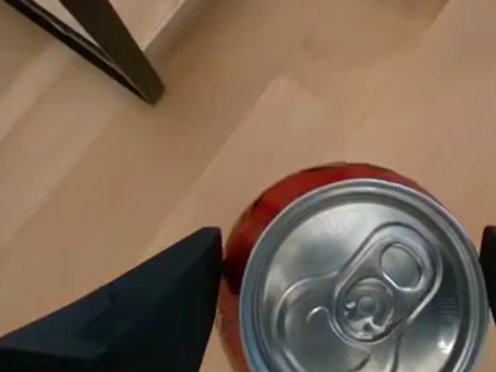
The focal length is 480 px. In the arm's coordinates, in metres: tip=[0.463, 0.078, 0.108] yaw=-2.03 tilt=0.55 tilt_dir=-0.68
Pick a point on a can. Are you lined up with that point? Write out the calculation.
Can: pixel (355, 314)
Going straight down, the gripper lands at: (346, 246)
Gap right in the image: about 0.000 m
Gap up in the image: about -0.013 m
Image right, in the arm's axes = (cos(yaw), sin(yaw)) = (cos(-2.03), sin(-2.03)) = (-0.443, -0.896)
Image up, in the arm's axes = (-sin(yaw), cos(yaw)) = (0.896, -0.443)
Move = gap right * image right + gap up * image up = 0.000 * (-0.443, -0.896) + (-0.013) * (0.896, -0.443) = (-0.012, 0.006) m
Target = tip + move = (0.463, 0.078) + (-0.012, 0.006) = (0.451, 0.084) m
Length of the move = sqrt((-0.012)^2 + 0.006^2) = 0.013 m
Lined up (within 0.02 m)? 0.013 < 0.02, so yes
